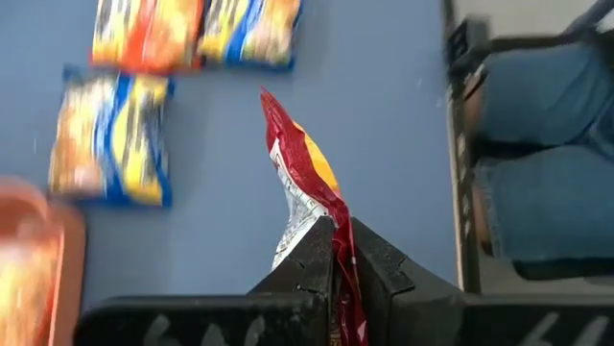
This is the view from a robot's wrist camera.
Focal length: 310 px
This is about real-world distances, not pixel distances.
pixel (129, 21)–pixel (371, 149) distance: 11.8 inches
depth at pixel (339, 16): 15.5 inches
farther target (pixel (371, 149), pixel (128, 154)): pixel (371, 149)
depth reading for pixel (243, 279): 12.7 inches
3D dist pixel (243, 279) to pixel (406, 212): 7.6 inches
pixel (129, 21) depth estimate: 13.0 inches
camera range to pixel (32, 217): 11.4 inches
pixel (406, 212) depth from viewpoint: 13.9 inches
